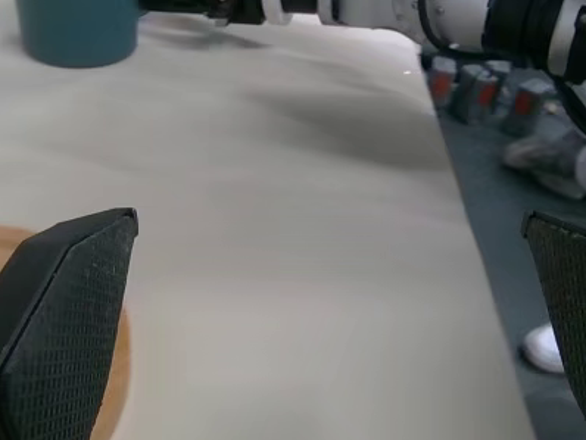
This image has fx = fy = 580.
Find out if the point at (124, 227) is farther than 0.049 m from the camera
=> yes
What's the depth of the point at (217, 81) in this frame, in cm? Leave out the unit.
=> 39.3
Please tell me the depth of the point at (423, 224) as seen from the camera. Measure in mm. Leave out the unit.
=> 305
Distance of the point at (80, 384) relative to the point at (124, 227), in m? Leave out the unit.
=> 0.029
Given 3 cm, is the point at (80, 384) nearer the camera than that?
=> no
